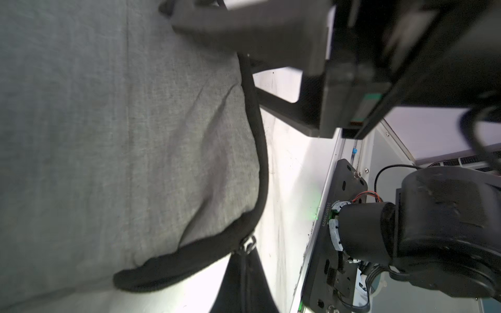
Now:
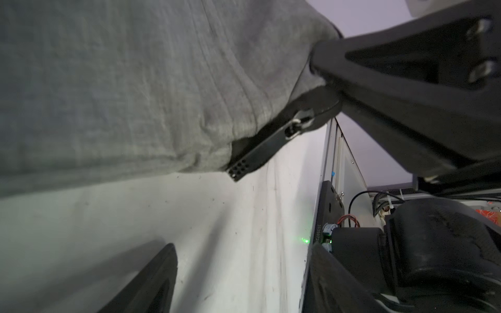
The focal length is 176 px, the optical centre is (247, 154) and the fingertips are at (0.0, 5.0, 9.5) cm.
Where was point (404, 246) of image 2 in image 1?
[403, 218]
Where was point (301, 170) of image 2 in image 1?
[305, 153]
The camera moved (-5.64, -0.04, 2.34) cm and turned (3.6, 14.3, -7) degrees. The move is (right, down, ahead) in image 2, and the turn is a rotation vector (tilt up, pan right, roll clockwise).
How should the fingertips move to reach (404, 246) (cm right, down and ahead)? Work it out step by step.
Match in image 1: (403, 218)
Lens distortion: small
With the camera's turn undone = (403, 218) rotated by (-3.6, -14.3, 7) degrees = (333, 233)
Disparity in x = 333 - 404 = -71 px
Pixels from centre = 333 - 247 = 86 px
Depth = (focal length · move right - pixels from centre · move ahead) / disparity = (176 · (-5.64) - 86 · 2.34) / (-71) = (-992.64 - 201.24) / (-71) = -1193.88 / (-71) = 16.8 cm
Right of the camera ≈ 15.0 cm
Down from the camera ≈ 8.2 cm
Offset = (right, down, depth) - fingertips = (15.0, 8.2, 16.8) - (0.0, 5.0, 9.5) = (15.0, 3.2, 7.3) cm
Between the fingers? no
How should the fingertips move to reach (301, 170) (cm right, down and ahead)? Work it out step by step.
Match in image 1: (305, 153)
Lens distortion: small
With the camera's turn undone = (305, 153) rotated by (-3.6, -14.3, 7) degrees = (258, 168)
Disparity in x = 258 - 301 = -43 px
Pixels from centre = 258 - 247 = 11 px
Depth = (focal length · move right - pixels from centre · move ahead) / disparity = (176 · (-5.64) - 11 · 2.34) / (-43) = (-992.64 - 25.74) / (-43) = -1018.38 / (-43) = 23.7 cm
Right of the camera = (x - centre x) · depth / focal length = (301 - 247) · 23.7 / 176 = 7.3 cm
Down from the camera = (y - centre y) · depth / focal length = (170 - 154) · 23.7 / 176 = 2.2 cm
Offset = (right, down, depth) - fingertips = (7.3, 2.2, 23.7) - (0.0, 5.0, 9.5) = (7.3, -2.8, 14.2) cm
Between the fingers? no
